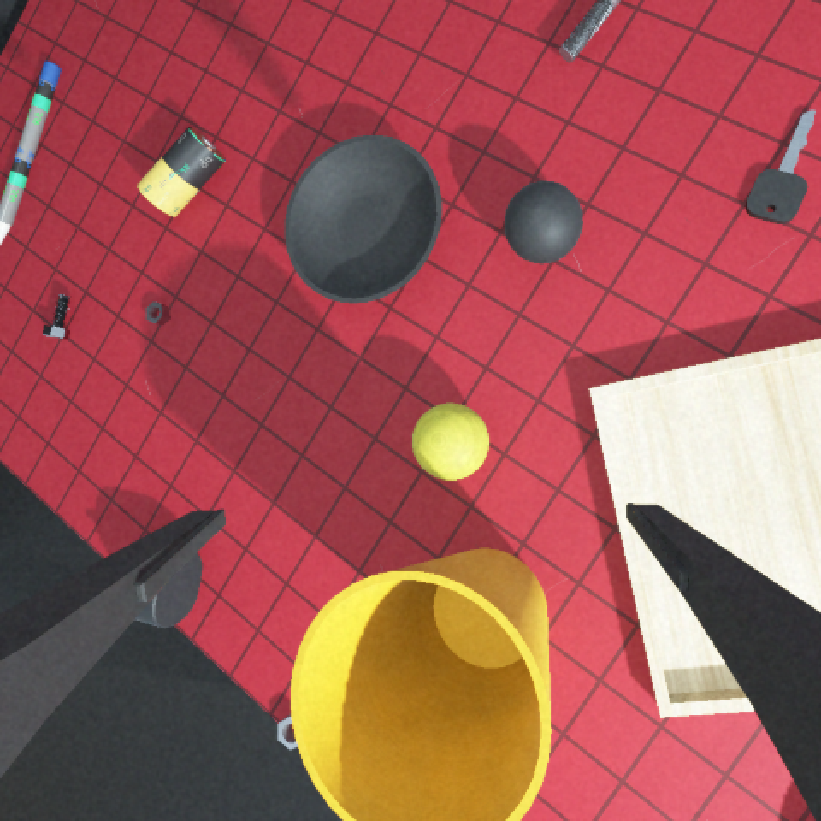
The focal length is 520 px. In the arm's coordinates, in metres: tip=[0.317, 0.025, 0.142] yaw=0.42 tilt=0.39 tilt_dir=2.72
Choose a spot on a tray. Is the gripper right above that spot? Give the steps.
Tray: at (780, 502)
Spot straight below the gripper: (520, 477)
Offset right in the picture ≈ 0.124 m
Offset up in the picture ≈ -0.012 m
Picture right, in the arm's axes = (cos(yaw), sin(yaw)) = (cos(0.42), sin(0.42)) = (0.913, 0.408)
Picture up, in the arm's axes = (-sin(yaw), cos(yaw)) = (-0.408, 0.913)
Move = offset right × picture right + offset up × picture up = 0.124 × (0.913, 0.408) + (-0.012) × (-0.408, 0.913) = (0.118, 0.040) m
Goal = tip + move = (0.317, 0.025) + (0.118, 0.040) = (0.435, 0.065) m
Length of the move = √(0.118² + 0.040²) = 0.125 m
Lined up (within 0.02 m)? 0.125 ≥ 0.02, so no
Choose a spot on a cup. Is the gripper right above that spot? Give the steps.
Cup: at (428, 693)
Spot straight below the gripper: (520, 477)
Offset right in the picture ≈ -0.040 m
Offset up in the picture ≈ -0.098 m
Picture right, in the arm's axes = (cos(yaw), sin(yaw)) = (cos(0.42), sin(0.42)) = (0.913, 0.408)
Picture up, in the arm's axes = (-sin(yaw), cos(yaw)) = (-0.408, 0.913)
Move = offset right × picture right + offset up × picture up = -0.040 × (0.913, 0.408) + (-0.098) × (-0.408, 0.913) = (0.003, -0.106) m
Goal = tip + move = (0.317, 0.025) + (0.003, -0.106) = (0.320, -0.081) m
Length of the move = √(0.003² + (-0.106)²) = 0.106 m
Lined up (within 0.02 m)? 0.106 ≥ 0.02, so no
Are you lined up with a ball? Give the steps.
Ball: at (450, 442)
Spot straight below the gripper: (520, 477)
Offset right in the picture ≈ -0.028 m
Offset up in the picture ≈ 0.019 m
Picture right, in the arm's axes = (cos(yaw), sin(yaw)) = (cos(0.42), sin(0.42)) = (0.913, 0.408)
Picture up, in the arm's axes = (-sin(yaw), cos(yaw)) = (-0.408, 0.913)
Move = offset right × picture right + offset up × picture up = -0.028 × (0.913, 0.408) + 0.019 × (-0.408, 0.913) = (-0.033, 0.006) m
Goal = tip + move = (0.317, 0.025) + (-0.033, 0.006) = (0.284, 0.031) m
Length of the move = √((-0.033)² + 0.006²) = 0.034 m
Lined up (within 0.02 m)? 0.034 ≥ 0.02, so no
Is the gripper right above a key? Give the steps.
Key: at (782, 182)
Spot straight below the gripper: (520, 477)
Offset right in the picture ≈ 0.132 m
Offset up in the picture ≈ 0.143 m
Picture right, in the arm's axes = (cos(yaw), sin(yaw)) = (cos(0.42), sin(0.42)) = (0.913, 0.408)
Picture up, in the arm's axes = (-sin(yaw), cos(yaw)) = (-0.408, 0.913)
Move = offset right × picture right + offset up × picture up = 0.132 × (0.913, 0.408) + 0.143 × (-0.408, 0.913) = (0.062, 0.184) m
Goal = tip + move = (0.317, 0.025) + (0.062, 0.184) = (0.379, 0.209) m
Length of the move = √(0.062² + 0.184²) = 0.194 m
Lined up (within 0.02 m)? 0.194 ≥ 0.02, so no
